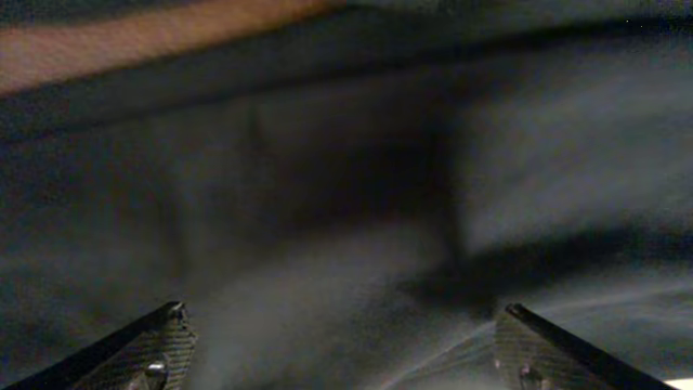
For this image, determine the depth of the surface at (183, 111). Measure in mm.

110 mm.

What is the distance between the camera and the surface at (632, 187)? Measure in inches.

4.1 in.

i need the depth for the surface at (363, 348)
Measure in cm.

12.7 cm.

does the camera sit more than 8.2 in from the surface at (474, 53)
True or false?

False.

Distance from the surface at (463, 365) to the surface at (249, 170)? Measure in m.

0.101 m.

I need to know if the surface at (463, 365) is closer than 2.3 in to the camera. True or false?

False.

